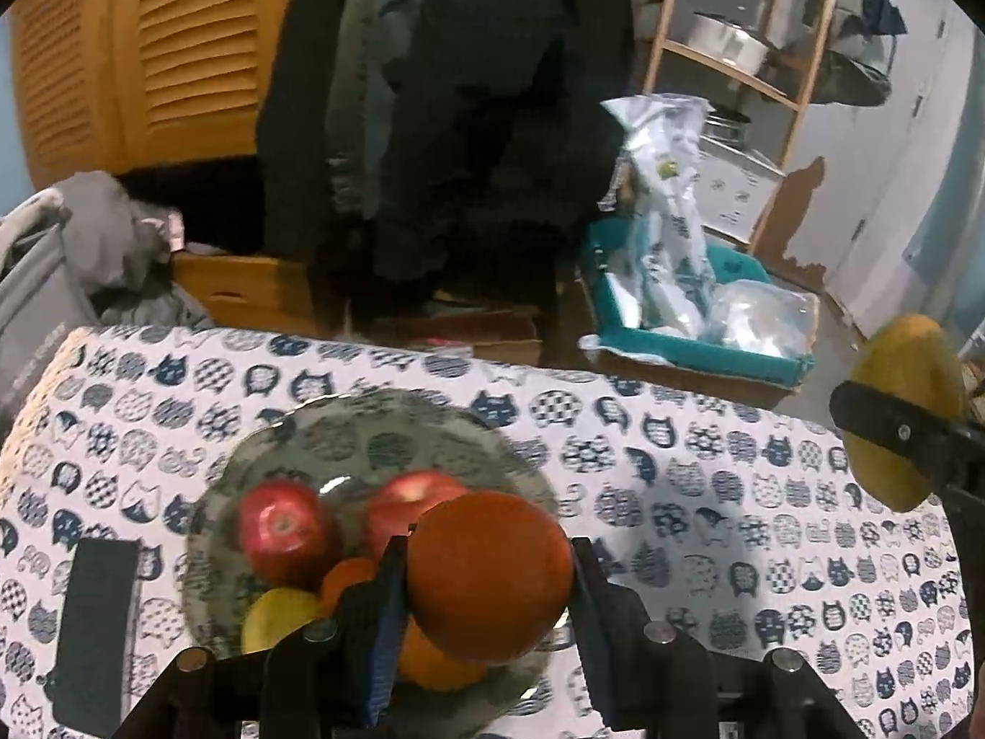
Using a camera frame where z increases straight out from the lens, is the z value of the orange near 491,566 smaller than that of the red apple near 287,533? Yes
Would pulling the orange near 491,566 toward the red apple mean dragging it to the left in the image? Yes
To push the orange near 491,566 away from the red apple, which side of the orange near 491,566 does my hand go on, left or right, from the camera's view? Left
If a ripple spread out evenly in all directions from the camera, which object would it pass first, the orange near 491,566 or the red apple? The orange
Going by the picture, should the plate near 343,445 be shifted left or right to make it more off-centre? Left
